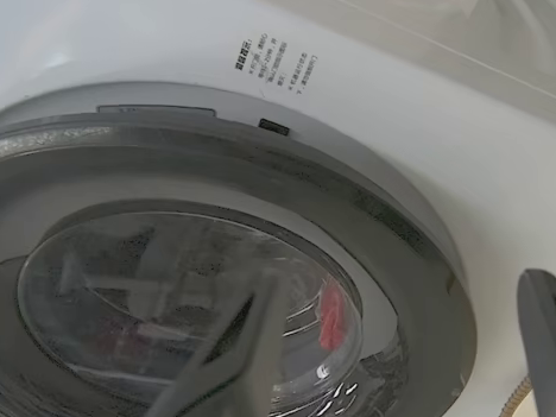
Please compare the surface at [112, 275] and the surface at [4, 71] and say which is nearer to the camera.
the surface at [4, 71]

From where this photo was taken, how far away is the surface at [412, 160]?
approximately 42.1 centimeters

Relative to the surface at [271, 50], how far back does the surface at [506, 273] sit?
approximately 9.9 centimeters

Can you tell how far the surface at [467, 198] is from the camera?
approximately 43.6 centimeters

